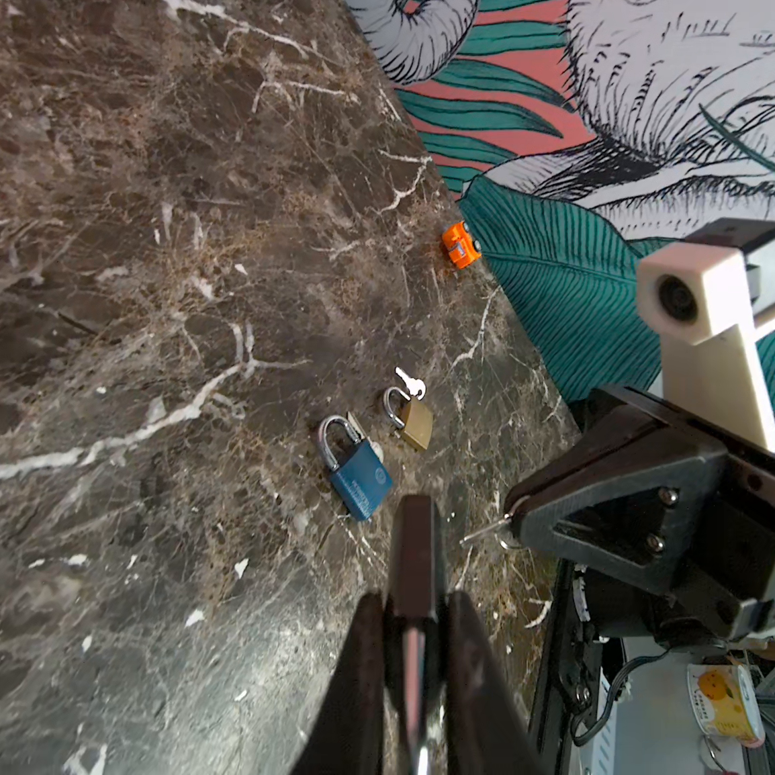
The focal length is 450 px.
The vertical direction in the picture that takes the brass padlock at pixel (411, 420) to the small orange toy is up.
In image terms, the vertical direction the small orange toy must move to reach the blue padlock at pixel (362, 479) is down.
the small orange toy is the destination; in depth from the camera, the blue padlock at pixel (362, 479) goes farther
